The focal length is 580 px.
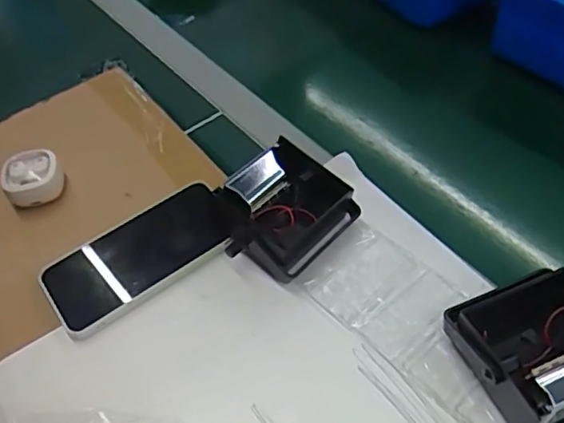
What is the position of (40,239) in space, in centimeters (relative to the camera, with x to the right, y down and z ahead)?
(-21.1, 2.5, 51.0)

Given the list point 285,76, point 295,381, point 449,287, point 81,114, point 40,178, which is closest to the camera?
point 295,381

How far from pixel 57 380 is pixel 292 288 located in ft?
0.598

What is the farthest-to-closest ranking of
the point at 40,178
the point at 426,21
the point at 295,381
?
the point at 426,21, the point at 40,178, the point at 295,381

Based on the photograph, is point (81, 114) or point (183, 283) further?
point (81, 114)

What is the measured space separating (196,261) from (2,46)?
0.561 metres

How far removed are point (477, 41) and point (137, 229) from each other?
0.477 meters

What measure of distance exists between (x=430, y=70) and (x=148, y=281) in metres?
0.482

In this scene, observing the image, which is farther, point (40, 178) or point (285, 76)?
point (285, 76)

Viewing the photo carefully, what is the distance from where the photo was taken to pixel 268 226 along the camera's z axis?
46.7 cm

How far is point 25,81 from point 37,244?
425 mm

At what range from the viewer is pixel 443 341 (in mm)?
418

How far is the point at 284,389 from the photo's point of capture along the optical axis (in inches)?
15.84

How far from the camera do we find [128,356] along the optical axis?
1.384ft

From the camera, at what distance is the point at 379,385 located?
0.402 metres

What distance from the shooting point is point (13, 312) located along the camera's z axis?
463mm

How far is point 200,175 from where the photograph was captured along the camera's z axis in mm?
521

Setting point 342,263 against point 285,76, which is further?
point 285,76

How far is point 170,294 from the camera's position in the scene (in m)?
0.455

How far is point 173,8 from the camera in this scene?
0.824 meters

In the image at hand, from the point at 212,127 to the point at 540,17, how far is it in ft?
1.241

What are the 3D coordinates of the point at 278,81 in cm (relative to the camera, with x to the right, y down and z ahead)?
(-0.5, -17.6, 78.6)

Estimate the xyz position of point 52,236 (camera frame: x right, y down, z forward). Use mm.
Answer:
(-200, 22, 510)
